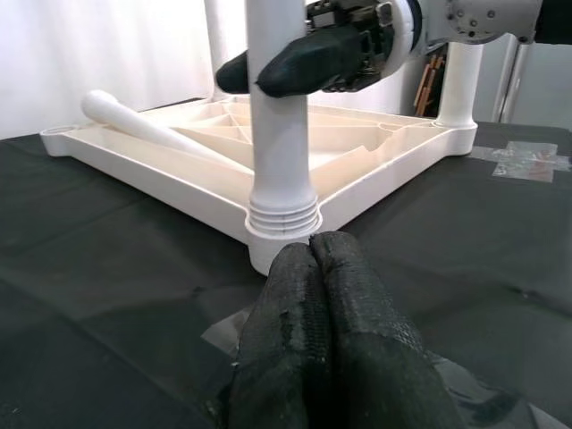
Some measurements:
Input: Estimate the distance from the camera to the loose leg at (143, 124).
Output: 46.6 centimetres or so.
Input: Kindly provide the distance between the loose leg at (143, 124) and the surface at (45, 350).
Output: It's about 33.1 centimetres.
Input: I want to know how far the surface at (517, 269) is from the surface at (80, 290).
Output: Looks like 30.6 centimetres.
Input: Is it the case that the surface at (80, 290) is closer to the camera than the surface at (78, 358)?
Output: No
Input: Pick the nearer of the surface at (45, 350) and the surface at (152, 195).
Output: It looks like the surface at (45, 350) is nearer.
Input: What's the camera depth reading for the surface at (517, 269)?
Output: That's 25.9 centimetres.
